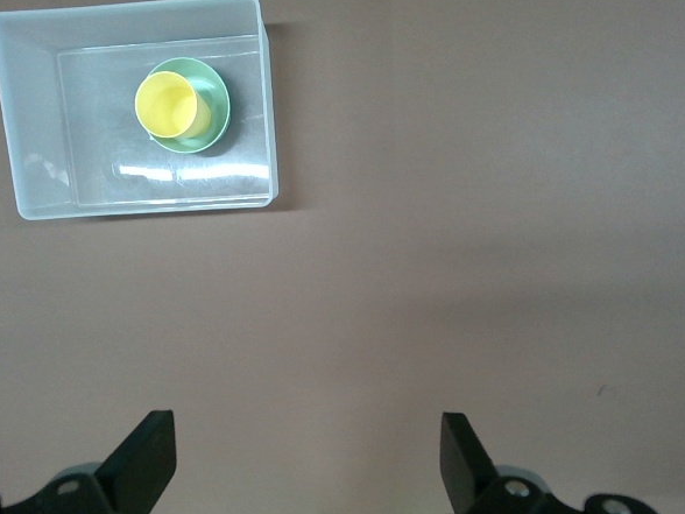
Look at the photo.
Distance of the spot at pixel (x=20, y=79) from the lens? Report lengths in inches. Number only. 22.2
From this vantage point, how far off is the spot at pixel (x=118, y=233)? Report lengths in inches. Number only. 25.5
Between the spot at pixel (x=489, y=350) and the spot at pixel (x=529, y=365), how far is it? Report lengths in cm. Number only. 6.3
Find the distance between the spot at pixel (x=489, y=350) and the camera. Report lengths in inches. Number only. 25.8
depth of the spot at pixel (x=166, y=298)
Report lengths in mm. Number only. 658
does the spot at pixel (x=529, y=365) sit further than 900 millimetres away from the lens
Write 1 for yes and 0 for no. 0
